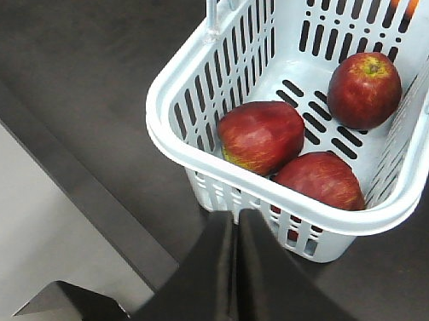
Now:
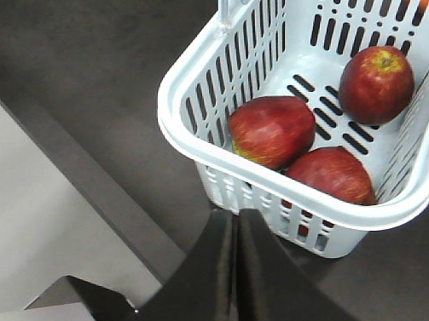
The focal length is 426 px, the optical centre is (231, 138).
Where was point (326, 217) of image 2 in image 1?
[314, 222]
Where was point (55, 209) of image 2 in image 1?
[43, 214]
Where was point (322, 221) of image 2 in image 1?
[311, 226]
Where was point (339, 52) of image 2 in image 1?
[328, 58]
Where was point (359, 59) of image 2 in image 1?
[347, 65]
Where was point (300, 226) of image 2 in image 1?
[290, 231]
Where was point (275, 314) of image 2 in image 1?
on the gripper
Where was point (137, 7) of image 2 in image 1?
[127, 11]
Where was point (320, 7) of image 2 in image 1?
[308, 13]
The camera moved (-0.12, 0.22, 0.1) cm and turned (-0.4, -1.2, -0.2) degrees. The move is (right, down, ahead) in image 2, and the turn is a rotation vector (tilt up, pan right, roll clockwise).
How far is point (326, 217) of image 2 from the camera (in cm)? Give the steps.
In image 1: (314, 222)
Lens distortion: small
Without the rotation = (314, 222) rotated by (0.4, 1.2, 0.2) degrees = (323, 220)
Shift in x = 323 − 326 = -3 px, too small to triangulate
Depth ≈ 25.8 cm
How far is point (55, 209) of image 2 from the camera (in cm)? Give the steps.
In image 1: (43, 214)
Lens distortion: small
Without the rotation = (43, 214) rotated by (0.4, 1.2, 0.2) degrees = (54, 210)
Shift in x = 54 − 55 = -1 px, too small to triangulate
Depth ≈ 125.3 cm
